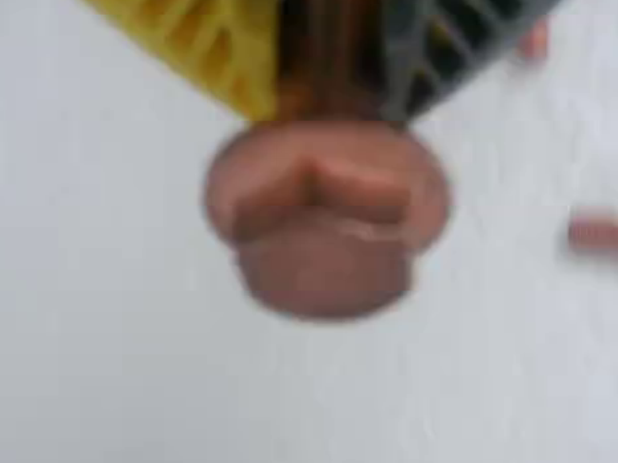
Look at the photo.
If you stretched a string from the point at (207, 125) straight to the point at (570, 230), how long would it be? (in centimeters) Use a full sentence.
A straight line from the point at (207, 125) to the point at (570, 230) would be 20.1 cm long.
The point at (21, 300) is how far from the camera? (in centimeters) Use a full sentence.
The point at (21, 300) appears at a camera distance of 30.6 cm.
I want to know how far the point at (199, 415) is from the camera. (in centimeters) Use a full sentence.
The camera depth at the point at (199, 415) is 30.1 cm.
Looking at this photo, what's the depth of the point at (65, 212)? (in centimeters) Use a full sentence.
The range from the camera to the point at (65, 212) is 31.1 cm.
